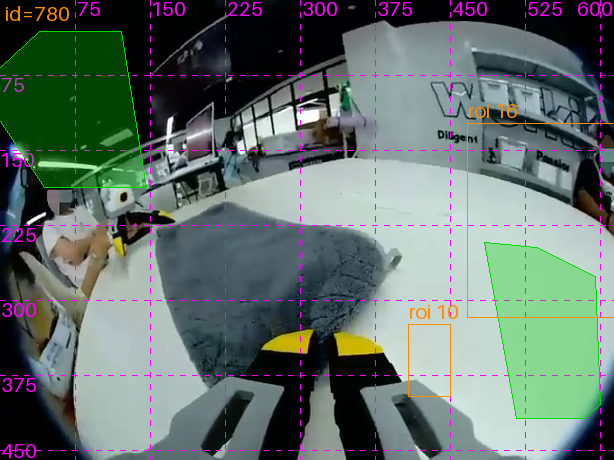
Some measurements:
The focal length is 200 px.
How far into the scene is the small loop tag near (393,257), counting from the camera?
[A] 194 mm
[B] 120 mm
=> [A] 194 mm
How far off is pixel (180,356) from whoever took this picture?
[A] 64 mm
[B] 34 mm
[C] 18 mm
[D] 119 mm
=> [D] 119 mm
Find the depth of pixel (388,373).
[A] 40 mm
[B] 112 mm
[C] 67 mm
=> [C] 67 mm
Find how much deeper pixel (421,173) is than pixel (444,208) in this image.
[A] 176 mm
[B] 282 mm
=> [B] 282 mm
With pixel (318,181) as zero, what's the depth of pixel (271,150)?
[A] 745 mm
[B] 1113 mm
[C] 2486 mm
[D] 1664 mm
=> [D] 1664 mm
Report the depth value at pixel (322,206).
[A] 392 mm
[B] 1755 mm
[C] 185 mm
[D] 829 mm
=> [A] 392 mm
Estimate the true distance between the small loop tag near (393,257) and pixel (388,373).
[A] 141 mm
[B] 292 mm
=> [A] 141 mm
